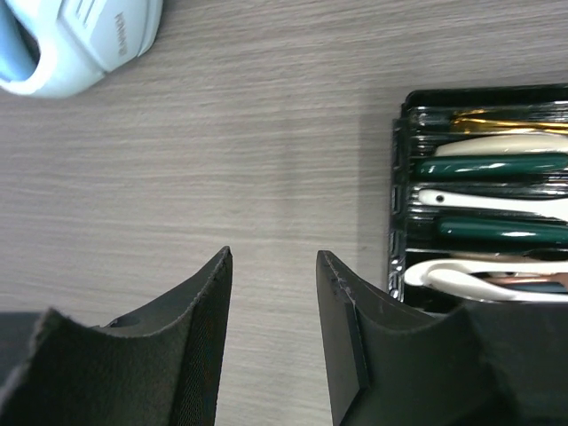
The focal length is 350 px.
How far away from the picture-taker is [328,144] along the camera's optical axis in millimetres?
262

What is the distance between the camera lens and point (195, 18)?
27.6 cm

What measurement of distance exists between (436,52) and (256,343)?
10.54 inches

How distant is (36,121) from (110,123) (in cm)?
9.1

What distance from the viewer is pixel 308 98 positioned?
0.261 m

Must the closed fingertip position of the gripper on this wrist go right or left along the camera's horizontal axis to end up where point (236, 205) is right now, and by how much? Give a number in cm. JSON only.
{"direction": "left", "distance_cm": 3.7}

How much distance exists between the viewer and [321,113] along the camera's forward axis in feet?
0.852

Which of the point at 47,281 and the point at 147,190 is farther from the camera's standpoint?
the point at 47,281

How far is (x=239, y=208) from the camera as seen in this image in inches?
11.52

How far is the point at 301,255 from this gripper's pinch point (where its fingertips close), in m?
0.136

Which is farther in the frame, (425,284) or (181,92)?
(181,92)

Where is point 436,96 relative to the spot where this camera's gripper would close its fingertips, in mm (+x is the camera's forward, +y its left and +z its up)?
(45, -88, 85)

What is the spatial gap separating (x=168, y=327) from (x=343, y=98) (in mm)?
228

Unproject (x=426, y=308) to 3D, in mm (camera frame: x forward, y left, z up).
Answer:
(245, -100, -66)

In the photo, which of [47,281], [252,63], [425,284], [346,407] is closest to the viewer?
[346,407]

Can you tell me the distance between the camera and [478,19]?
0.221 m

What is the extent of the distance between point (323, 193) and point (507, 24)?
16.0 cm

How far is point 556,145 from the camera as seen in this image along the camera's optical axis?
0.203m

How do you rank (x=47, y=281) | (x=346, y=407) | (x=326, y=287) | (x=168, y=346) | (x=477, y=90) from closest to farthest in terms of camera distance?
(x=168, y=346), (x=346, y=407), (x=326, y=287), (x=477, y=90), (x=47, y=281)

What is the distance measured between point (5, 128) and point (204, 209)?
0.786 ft

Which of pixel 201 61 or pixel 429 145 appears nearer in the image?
pixel 429 145

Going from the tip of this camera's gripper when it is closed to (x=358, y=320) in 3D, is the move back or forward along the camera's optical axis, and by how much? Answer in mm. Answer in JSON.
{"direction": "back", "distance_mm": 72}

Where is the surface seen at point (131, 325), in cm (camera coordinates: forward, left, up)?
(7.1, 3.2, -2.3)

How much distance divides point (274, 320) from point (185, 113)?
7.58 inches

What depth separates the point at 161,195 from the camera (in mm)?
313

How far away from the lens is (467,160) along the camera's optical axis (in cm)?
21.1

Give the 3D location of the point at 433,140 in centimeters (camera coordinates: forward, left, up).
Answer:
(22.8, -9.8, 4.9)
